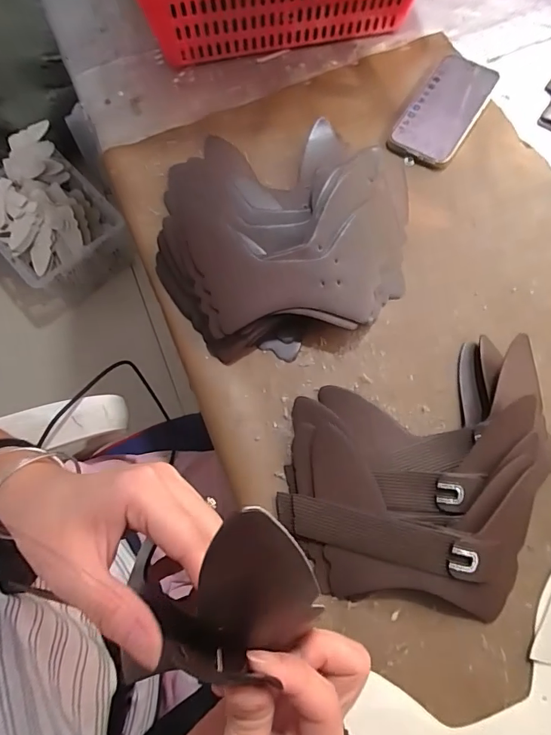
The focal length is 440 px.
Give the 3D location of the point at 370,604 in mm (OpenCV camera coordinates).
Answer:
(77, 193, 355)

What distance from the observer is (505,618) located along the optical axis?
0.348 metres

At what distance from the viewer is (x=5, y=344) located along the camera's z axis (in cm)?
139.6

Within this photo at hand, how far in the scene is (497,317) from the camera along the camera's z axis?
43.7 centimetres

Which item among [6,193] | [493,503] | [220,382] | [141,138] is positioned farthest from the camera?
[6,193]

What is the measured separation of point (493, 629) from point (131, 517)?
12.11 inches

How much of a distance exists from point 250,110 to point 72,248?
2.483 feet

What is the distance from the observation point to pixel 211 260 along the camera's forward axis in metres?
0.417

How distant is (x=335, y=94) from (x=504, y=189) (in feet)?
0.750

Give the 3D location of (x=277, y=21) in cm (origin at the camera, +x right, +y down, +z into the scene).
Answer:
(0.2, -40.7, 51.3)

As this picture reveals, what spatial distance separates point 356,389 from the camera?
1.351 feet

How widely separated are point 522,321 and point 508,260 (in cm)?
7.0

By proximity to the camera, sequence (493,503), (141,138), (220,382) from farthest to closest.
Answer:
(141,138)
(220,382)
(493,503)

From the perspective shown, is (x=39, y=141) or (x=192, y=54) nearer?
(x=192, y=54)

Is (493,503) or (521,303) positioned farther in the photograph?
(521,303)

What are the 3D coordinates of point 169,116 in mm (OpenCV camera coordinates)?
(-128, -302, 524)

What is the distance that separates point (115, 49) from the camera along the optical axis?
22.61 inches

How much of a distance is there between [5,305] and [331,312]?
1.304 m

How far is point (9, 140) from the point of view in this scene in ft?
3.826

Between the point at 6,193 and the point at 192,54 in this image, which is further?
the point at 6,193

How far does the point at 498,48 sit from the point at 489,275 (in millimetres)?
333

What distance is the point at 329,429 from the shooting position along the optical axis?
382 millimetres

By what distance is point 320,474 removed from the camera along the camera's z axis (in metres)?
0.373
